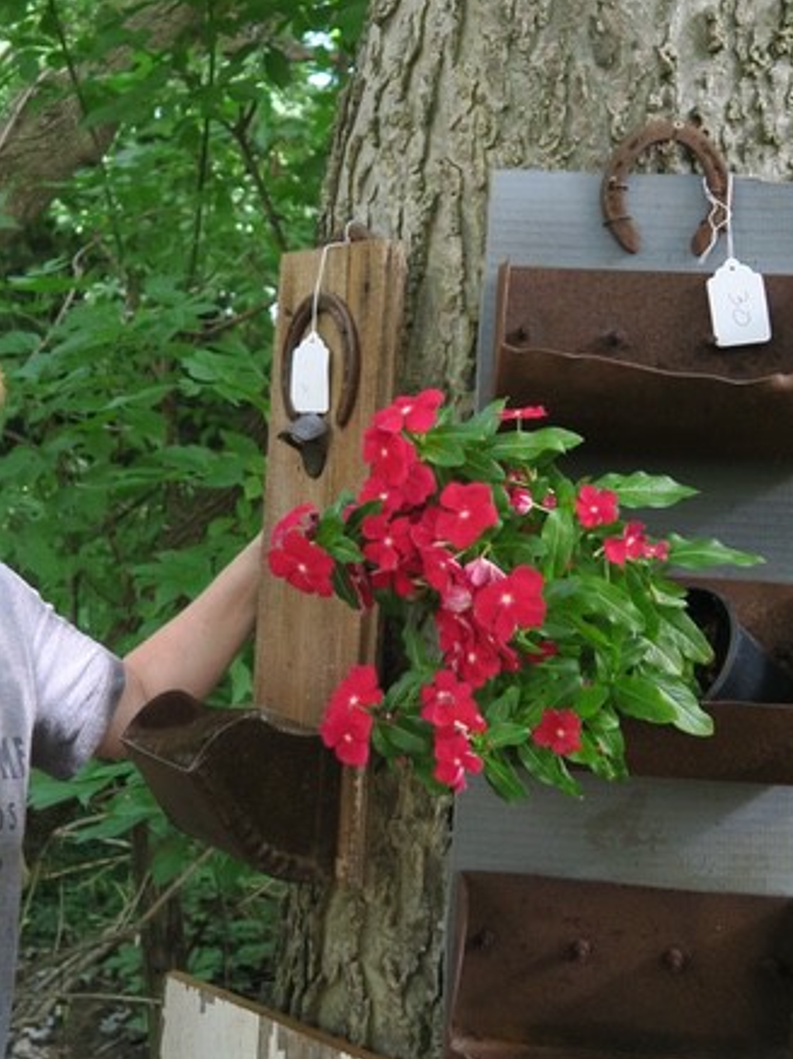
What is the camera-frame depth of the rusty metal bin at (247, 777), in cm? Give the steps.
Edges: (125, 740), (340, 826)
Physical span across the line of sight ~ 21.9 cm
Apparent span = sqrt((340 - 125)**2 + (826 - 740)**2) = 232 px
Focal length ~ 1710 px
Distance from the camera = focal length * physical span / apparent span = 1710 * 21.9 / 232 = 161.4 cm
